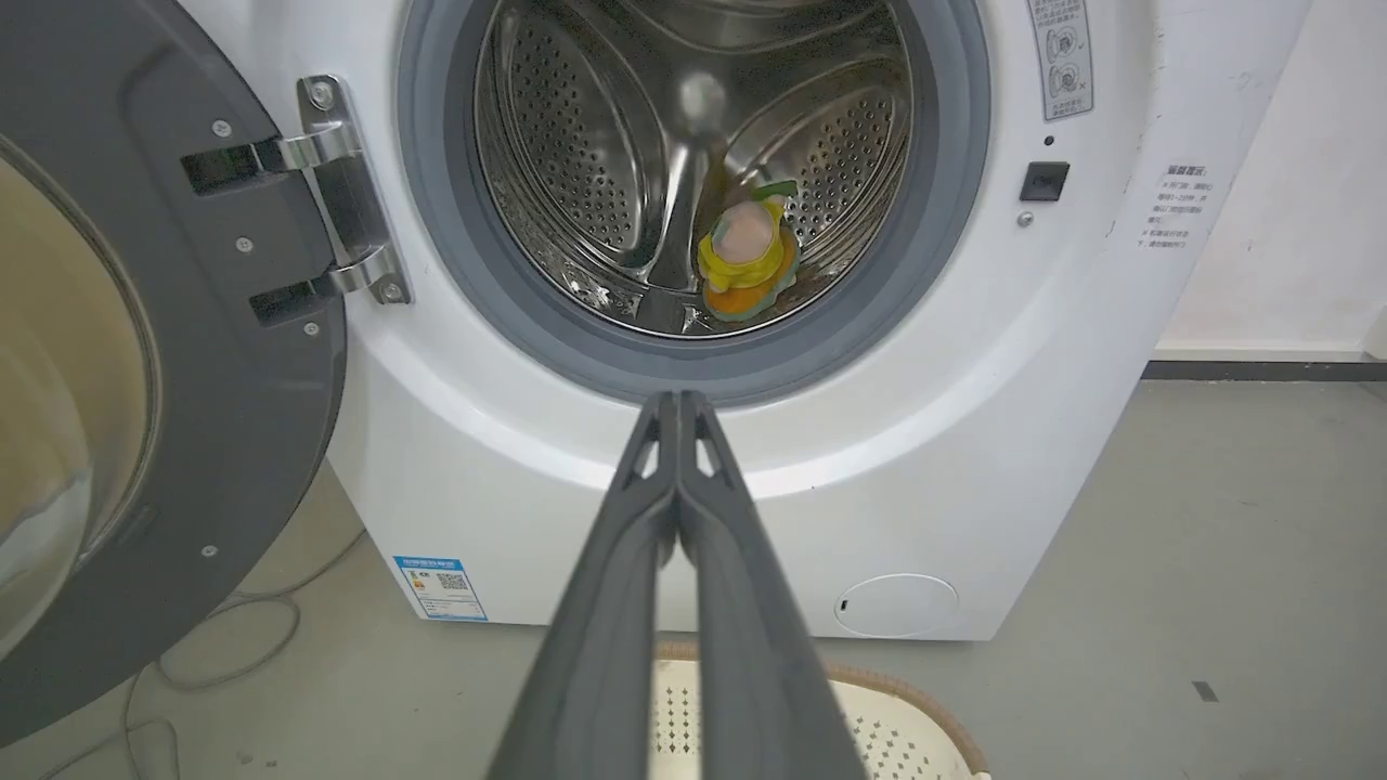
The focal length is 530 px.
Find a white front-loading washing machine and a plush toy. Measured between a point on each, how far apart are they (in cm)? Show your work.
White front-loading washing machine: at (469, 288), depth: about 36.0 cm
Plush toy: at (749, 250), depth: about 62.1 cm
Gap in the image plane: about 23.6 cm
Depth gap = 62.1 - 36.0 = 26.1 cm
Distance = sqrt(gap in the image plane^2 + depth gap^2) = sqrt(23.6^2 + 26.1^2) = 35.2 cm
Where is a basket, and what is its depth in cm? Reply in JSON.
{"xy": [917, 745], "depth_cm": 38.4}
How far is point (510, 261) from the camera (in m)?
0.408
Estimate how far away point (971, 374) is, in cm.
36.6
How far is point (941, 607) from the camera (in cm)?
50.0
